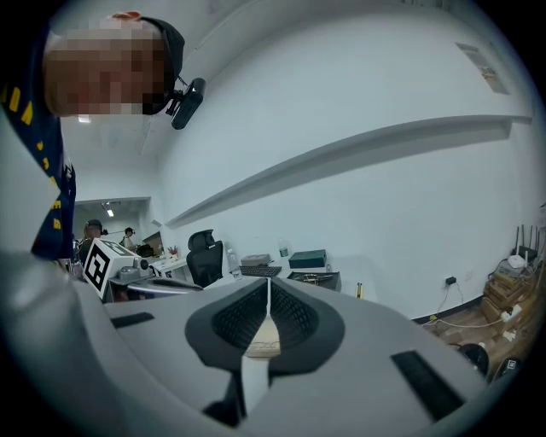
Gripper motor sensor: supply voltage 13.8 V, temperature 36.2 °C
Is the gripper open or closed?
The gripper looks closed on the object it is holding.
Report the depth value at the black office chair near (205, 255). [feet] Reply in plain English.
About 3.6 ft.
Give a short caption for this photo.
Fisheye gripper view of a white-walled workspace
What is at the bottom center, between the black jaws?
A paintbrush
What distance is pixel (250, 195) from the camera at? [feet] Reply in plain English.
3.8 ft.
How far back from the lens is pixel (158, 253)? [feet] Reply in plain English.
It's 9.6 ft away.
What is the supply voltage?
The supply voltage is 13.8 V.
